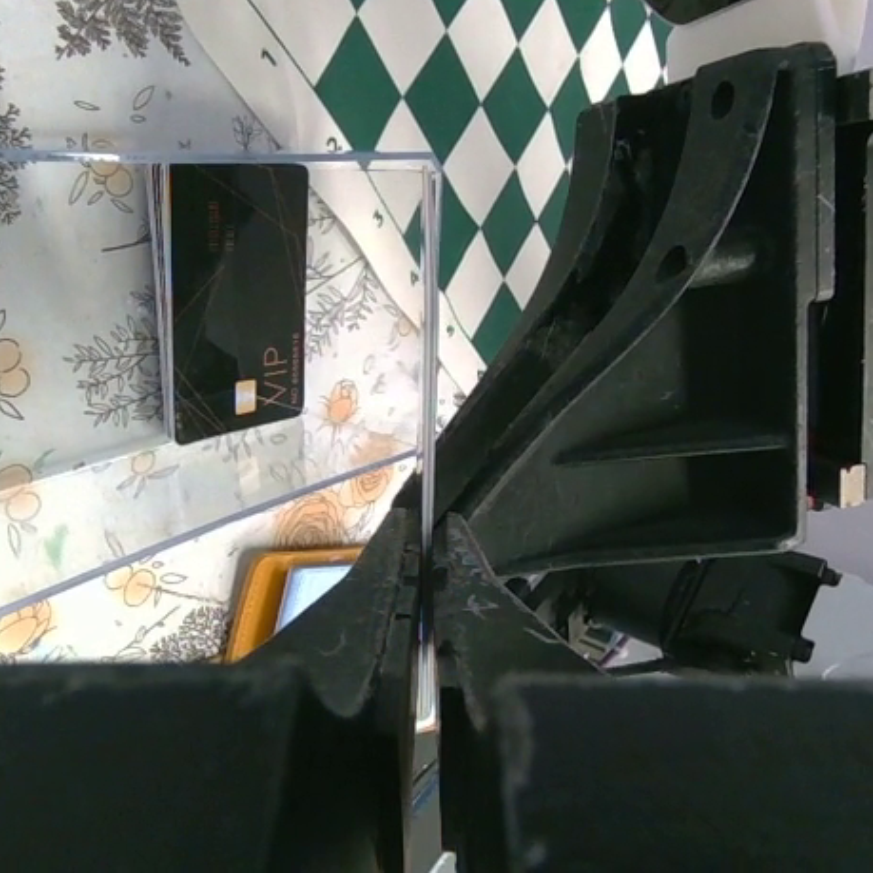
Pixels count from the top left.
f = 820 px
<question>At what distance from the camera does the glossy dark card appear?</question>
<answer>24.7 centimetres.</answer>
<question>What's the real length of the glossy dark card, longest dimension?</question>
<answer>8.4 centimetres.</answer>
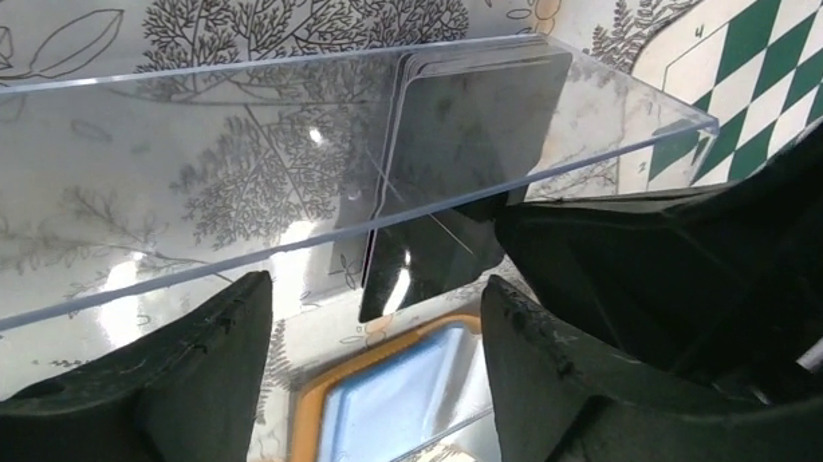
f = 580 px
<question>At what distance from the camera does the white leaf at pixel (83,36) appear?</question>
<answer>11.2 centimetres.</answer>
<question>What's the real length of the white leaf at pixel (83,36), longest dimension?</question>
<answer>2.0 centimetres.</answer>
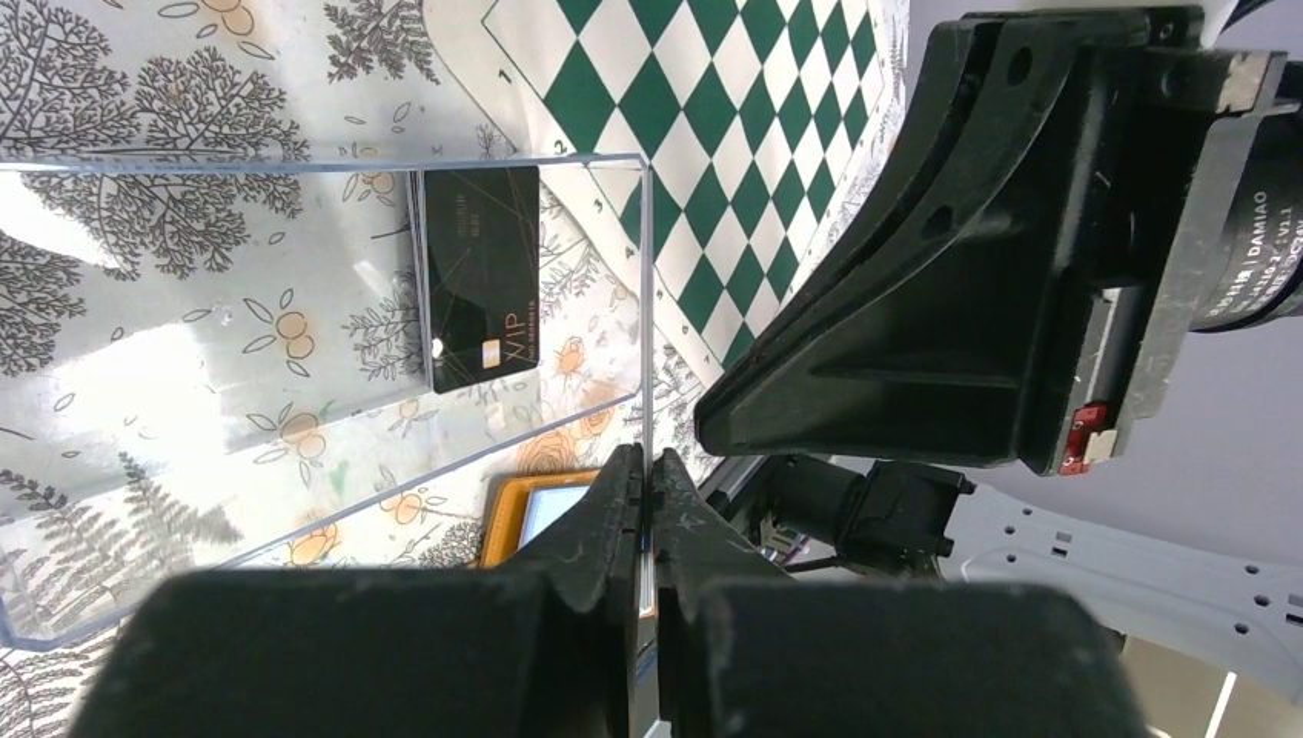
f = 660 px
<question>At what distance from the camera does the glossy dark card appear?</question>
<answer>24.7 centimetres.</answer>
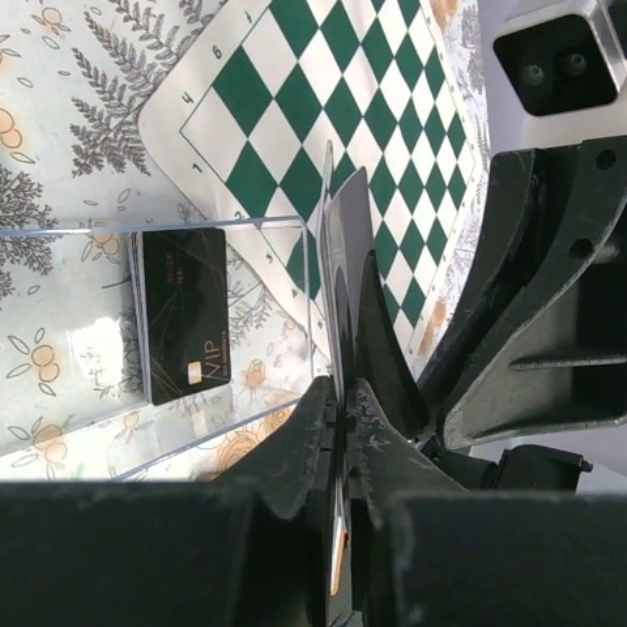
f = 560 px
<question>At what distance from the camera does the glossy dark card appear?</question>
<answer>27.9 centimetres.</answer>
